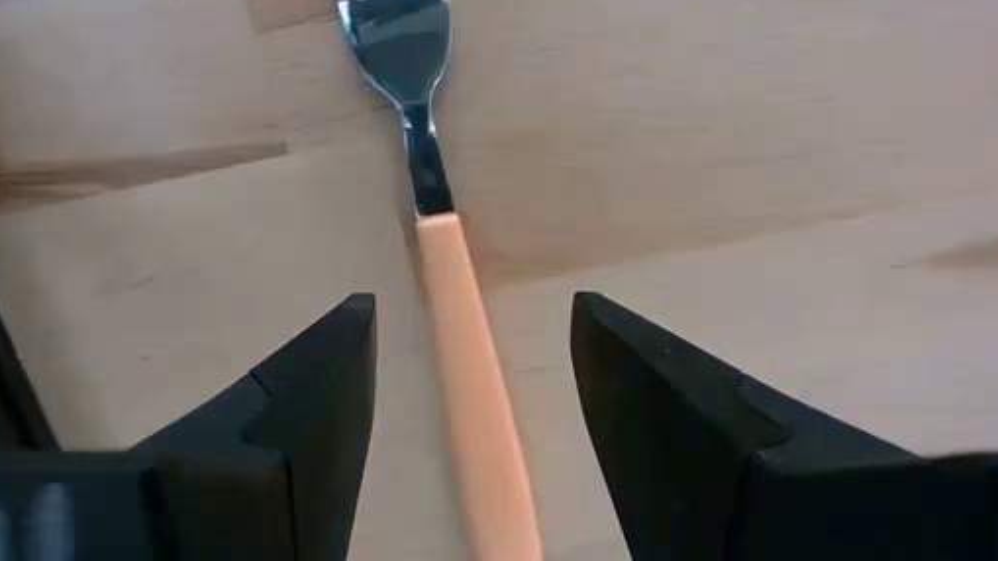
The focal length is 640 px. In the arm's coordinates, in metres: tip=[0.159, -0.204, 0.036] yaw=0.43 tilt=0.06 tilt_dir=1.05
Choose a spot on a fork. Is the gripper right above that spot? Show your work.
Fork: pixel (395, 18)
Going straight down, the gripper lands at: (455, 228)
Offset right in the picture ≈ -0.014 m
Offset up in the picture ≈ 0.049 m
Picture right, in the arm's axes = (cos(yaw), sin(yaw)) = (cos(0.43), sin(0.43)) = (0.909, 0.417)
Picture up, in the arm's axes = (-sin(yaw), cos(yaw)) = (-0.417, 0.909)
Move = offset right × picture right + offset up × picture up = -0.014 × (0.909, 0.417) + 0.049 × (-0.417, 0.909) = (-0.033, 0.039) m
Target = tip + move = (0.159, -0.204) + (-0.033, 0.039) = (0.126, -0.165) m
Distance to move = √((-0.033)² + 0.039²) = 0.051 m
Lined up (within 0.02 m)? 0.051 ≥ 0.02, so no
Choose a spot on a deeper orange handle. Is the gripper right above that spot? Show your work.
Deeper orange handle: pixel (495, 493)
Going straight down, the gripper lands at: (455, 228)
Offset right in the picture ≈ 0.012 m
Offset up in the picture ≈ -0.081 m
Picture right, in the arm's axes = (cos(yaw), sin(yaw)) = (cos(0.43), sin(0.43)) = (0.909, 0.417)
Picture up, in the arm's axes = (-sin(yaw), cos(yaw)) = (-0.417, 0.909)
Move = offset right × picture right + offset up × picture up = 0.012 × (0.909, 0.417) + (-0.081) × (-0.417, 0.909) = (0.045, -0.069) m
Target = tip + move = (0.159, -0.204) + (0.045, -0.069) = (0.204, -0.273) m
Distance to move = √(0.045² + (-0.069)²) = 0.082 m
Lined up (within 0.02 m)? 0.082 ≥ 0.02, so no
